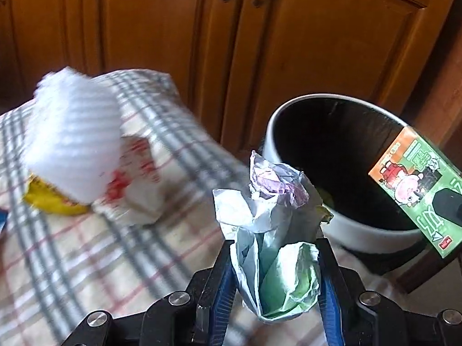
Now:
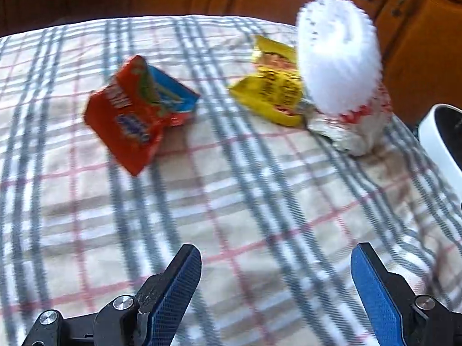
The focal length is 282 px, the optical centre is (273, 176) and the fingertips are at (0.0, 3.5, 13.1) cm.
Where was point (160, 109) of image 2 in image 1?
out of view
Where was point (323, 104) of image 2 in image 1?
[73, 193]
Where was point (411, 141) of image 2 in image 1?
[228, 176]
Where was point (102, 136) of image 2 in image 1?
out of view
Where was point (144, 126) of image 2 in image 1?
out of view
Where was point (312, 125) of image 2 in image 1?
[95, 208]
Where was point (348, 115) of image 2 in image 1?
[110, 192]
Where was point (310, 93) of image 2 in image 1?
[59, 187]
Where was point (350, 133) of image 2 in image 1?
[120, 209]
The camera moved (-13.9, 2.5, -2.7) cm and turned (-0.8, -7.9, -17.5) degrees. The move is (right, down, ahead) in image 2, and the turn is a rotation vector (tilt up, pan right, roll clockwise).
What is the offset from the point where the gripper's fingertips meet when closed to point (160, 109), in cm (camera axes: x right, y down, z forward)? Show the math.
Match in image 1: out of view, so can't triangulate
Estimated depth ≈ 16.9 cm
Right of the camera ≈ -7.4 cm
Down from the camera ≈ -4.4 cm
Offset = (right, down, depth) - fingertips = (-7.4, -4.4, 16.9) - (0.0, 3.5, 13.1) = (-7.4, -7.9, 3.8) cm
Would closing now pinch that exact spot? no
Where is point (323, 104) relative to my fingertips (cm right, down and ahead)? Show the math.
Match in image 1: (73, 193)
Lens distortion: too large to triangulate
Estimated depth ≈ 18.6 cm
Right of the camera ≈ 3.4 cm
Down from the camera ≈ -4.9 cm
Offset = (right, down, depth) - fingertips = (3.4, -4.9, 18.6) - (0.0, 3.5, 13.1) = (3.4, -8.4, 5.5) cm
Would closing now pinch that exact spot? no
